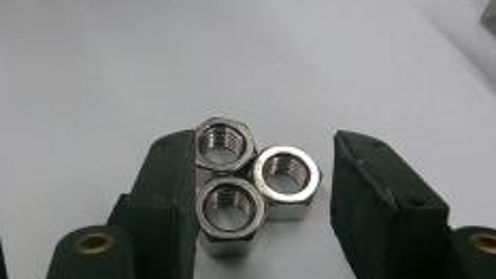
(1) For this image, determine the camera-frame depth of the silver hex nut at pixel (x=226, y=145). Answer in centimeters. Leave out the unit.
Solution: 14.9
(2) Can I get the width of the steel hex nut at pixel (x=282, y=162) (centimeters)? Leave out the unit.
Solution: 1.9
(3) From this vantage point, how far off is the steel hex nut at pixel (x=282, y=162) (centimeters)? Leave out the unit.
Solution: 14.2
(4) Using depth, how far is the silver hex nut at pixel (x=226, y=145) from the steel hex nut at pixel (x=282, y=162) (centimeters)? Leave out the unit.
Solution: 1.9
